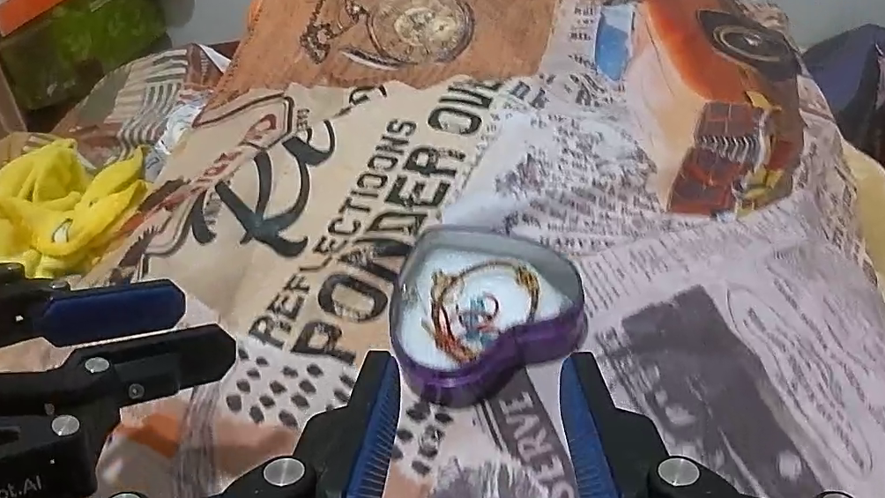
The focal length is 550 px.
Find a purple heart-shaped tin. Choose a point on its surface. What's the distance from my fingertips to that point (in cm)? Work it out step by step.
Where the fingertips would meet: at (477, 385), depth: about 12.9 cm
Purple heart-shaped tin: at (561, 338), depth: about 27.1 cm
Forward = object depth - fingertip depth = 27.1 - 12.9 = 14.2 cm
Right of the fingertips: about 4.4 cm
Down from the fingertips: about 1.6 cm
Straight-line distance = sqrt(forward^2 + right^2 + down^2) = sqrt(14.2^2 + 4.4^2 + 1.6^2) = 15.0 cm
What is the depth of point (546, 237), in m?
0.35
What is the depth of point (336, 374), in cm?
27.4
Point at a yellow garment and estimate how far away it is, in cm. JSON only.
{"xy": [41, 200], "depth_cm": 53.7}
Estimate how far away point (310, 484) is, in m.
0.07
